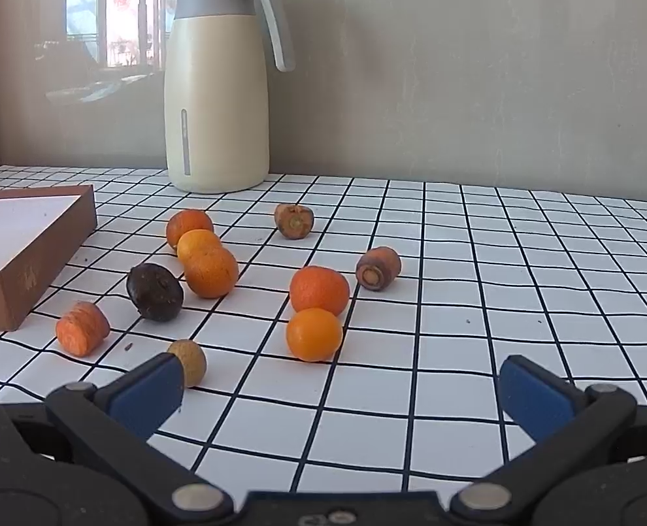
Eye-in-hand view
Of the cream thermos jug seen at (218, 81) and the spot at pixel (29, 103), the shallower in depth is the cream thermos jug seen at (218, 81).
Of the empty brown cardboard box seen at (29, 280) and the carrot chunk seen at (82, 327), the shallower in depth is the carrot chunk.
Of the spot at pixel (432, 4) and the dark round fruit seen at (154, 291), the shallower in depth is the dark round fruit seen at (154, 291).
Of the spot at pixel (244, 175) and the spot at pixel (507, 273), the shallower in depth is the spot at pixel (507, 273).
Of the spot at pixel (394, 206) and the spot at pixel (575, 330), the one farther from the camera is the spot at pixel (394, 206).
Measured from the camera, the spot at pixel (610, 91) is 22 inches away.
